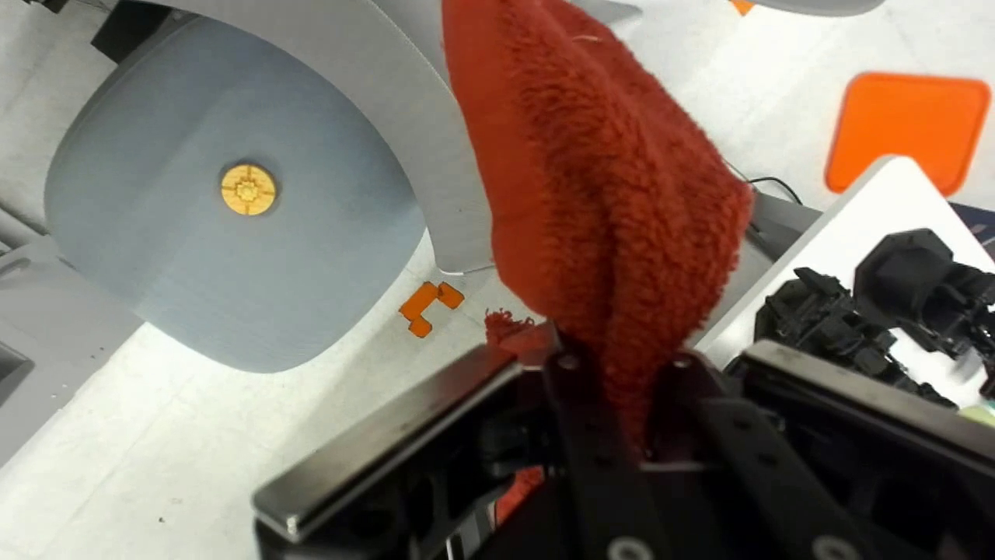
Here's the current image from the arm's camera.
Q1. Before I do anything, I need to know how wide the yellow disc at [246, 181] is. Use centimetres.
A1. It's about 7.3 cm across.

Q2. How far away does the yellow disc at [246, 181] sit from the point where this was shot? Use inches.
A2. Somewhere near 31.4 in.

